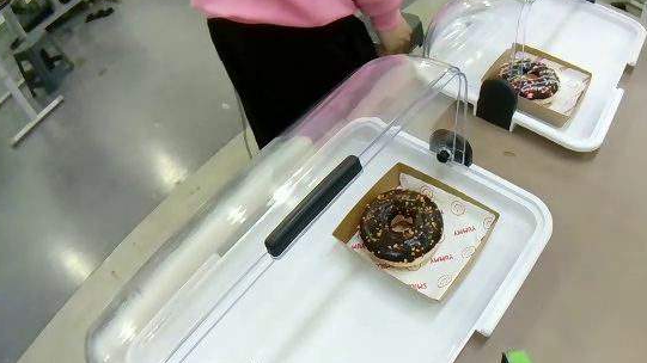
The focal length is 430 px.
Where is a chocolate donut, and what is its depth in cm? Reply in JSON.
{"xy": [401, 223], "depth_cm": 48.1}
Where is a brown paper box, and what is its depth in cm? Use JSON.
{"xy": [529, 106], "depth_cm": 56.5}
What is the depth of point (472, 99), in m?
0.588
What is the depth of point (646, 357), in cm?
40.0
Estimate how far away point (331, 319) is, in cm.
45.6
